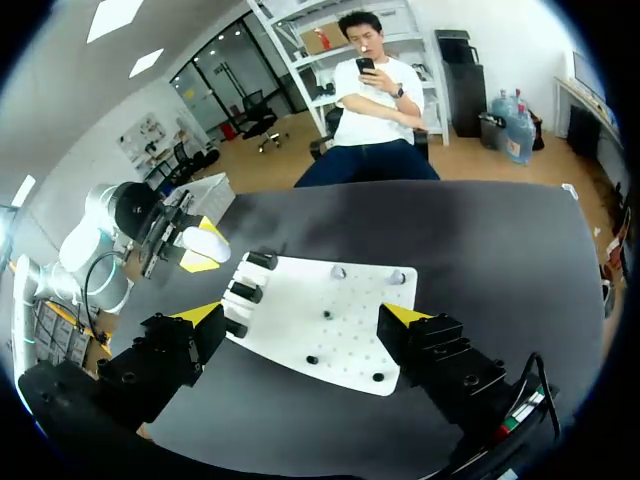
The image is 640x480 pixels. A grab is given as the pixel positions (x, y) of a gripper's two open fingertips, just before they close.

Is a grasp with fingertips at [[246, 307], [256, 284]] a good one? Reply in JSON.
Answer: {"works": true}

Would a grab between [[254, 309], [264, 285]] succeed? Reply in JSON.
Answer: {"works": true}

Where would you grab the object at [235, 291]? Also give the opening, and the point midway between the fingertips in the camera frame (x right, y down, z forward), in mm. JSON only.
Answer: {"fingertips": [[242, 309], [257, 281]], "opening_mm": 53, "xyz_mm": [-93, 99, 320]}

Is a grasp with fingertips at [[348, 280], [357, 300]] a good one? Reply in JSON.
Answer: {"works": false, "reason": "misses"}

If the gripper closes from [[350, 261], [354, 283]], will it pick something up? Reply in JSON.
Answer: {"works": false, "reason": "slips"}

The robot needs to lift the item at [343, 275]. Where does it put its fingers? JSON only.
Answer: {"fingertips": [[332, 263], [350, 292]]}

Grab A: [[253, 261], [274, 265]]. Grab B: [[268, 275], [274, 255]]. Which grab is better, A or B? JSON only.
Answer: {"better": "B", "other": "blocked"}

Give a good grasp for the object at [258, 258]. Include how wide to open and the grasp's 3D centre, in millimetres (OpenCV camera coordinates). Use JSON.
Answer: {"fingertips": [[259, 276], [267, 251]], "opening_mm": 50, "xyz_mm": [-76, 51, 352]}

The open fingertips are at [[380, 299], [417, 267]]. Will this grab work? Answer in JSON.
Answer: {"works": true}

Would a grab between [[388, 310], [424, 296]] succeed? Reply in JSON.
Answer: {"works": false, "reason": "misses"}

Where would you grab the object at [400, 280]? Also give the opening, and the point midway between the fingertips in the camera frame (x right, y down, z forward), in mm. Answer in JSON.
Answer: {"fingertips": [[380, 289], [414, 275]], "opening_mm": 47, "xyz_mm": [109, 61, 238]}

